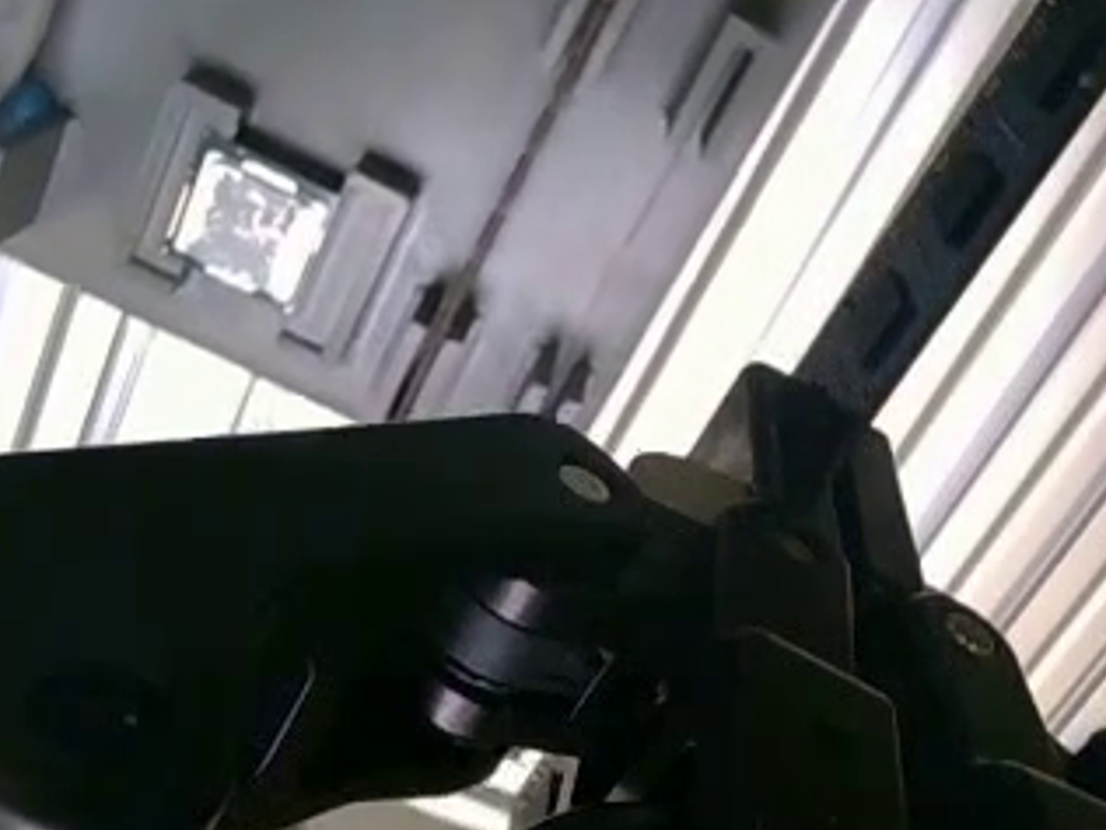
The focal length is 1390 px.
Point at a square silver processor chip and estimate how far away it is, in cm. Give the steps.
Location: (250, 218)
Edge pixels: (186, 192), (312, 255)
Span in the image = √((312 − 186)² + (255 − 192)²) = 141 px
Actual span ≈ 3.5 cm
Depth = focal length × actual span / span in the image = 1390 × 3.5 / 141 = 34.5 cm
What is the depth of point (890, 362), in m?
0.145
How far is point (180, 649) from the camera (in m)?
0.078
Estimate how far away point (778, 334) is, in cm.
40.0
